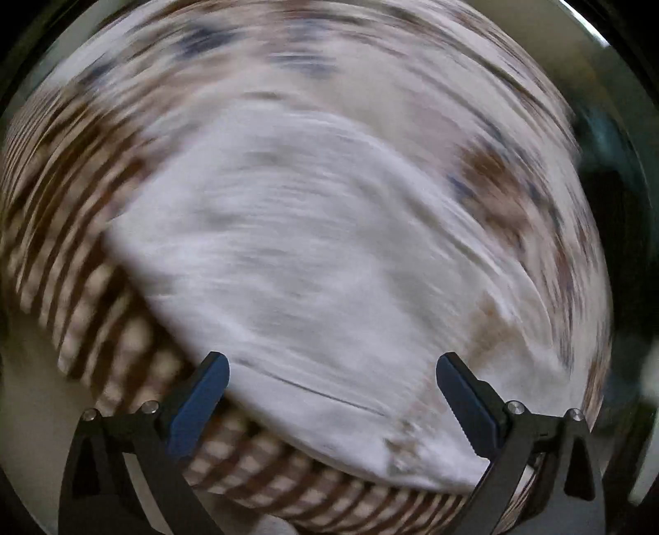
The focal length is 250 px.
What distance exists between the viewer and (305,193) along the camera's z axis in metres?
0.183

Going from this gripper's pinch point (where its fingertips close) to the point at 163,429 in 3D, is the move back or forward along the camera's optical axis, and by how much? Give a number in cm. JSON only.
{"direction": "back", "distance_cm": 8.0}

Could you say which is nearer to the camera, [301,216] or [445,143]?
[301,216]

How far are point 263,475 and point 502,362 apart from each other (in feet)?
0.878

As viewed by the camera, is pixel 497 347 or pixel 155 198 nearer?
pixel 155 198

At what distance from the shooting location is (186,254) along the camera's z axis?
0.140 meters

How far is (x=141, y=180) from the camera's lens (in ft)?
0.477

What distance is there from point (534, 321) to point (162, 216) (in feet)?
1.363

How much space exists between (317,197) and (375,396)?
0.508 feet

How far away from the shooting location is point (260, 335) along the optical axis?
149 mm

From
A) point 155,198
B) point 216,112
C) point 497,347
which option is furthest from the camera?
point 497,347

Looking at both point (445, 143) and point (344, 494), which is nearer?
point (344, 494)

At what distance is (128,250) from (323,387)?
6.50 inches

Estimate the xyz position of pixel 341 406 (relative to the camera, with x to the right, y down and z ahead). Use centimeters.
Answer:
(0.6, 8.9, 15.9)

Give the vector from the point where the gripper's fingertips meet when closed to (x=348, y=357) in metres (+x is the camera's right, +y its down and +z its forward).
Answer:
(0.012, 0.019, 0.036)

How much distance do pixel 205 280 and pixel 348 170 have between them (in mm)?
141

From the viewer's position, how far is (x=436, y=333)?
0.198 meters

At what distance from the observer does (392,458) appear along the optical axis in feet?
0.558

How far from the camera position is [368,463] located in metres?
0.166

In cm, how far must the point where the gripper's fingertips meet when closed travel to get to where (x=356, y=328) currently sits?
4.7

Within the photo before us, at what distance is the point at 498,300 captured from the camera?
23.6cm

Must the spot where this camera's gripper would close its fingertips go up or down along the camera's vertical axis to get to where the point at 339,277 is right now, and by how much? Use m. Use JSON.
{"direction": "up", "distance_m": 0.035}

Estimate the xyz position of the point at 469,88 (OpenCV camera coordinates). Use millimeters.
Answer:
(243, -336, 301)

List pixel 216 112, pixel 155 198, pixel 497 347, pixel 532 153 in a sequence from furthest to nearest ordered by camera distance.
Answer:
pixel 532 153 → pixel 497 347 → pixel 216 112 → pixel 155 198

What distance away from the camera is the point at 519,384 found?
0.771ft

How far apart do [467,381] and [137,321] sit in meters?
0.197

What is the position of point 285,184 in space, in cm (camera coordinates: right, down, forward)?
(-3.5, -7.0, 17.7)
